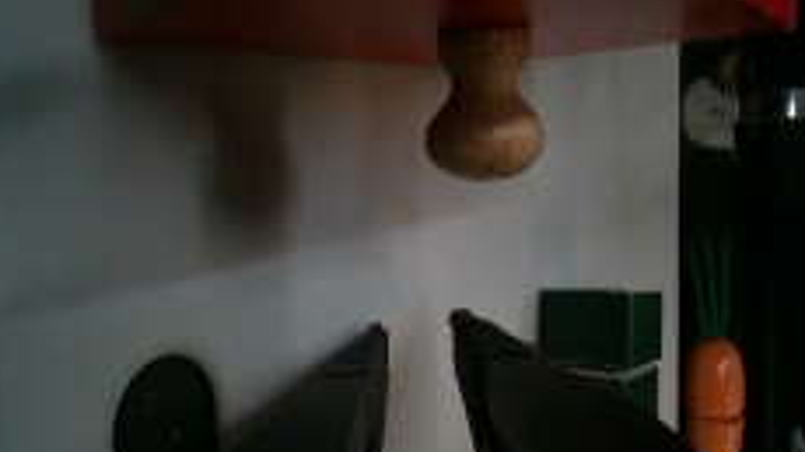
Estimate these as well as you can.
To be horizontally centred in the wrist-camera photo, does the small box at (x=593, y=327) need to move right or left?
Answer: Left.
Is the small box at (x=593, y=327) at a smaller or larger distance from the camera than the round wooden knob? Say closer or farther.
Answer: Farther.
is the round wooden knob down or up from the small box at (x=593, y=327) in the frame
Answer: Up.
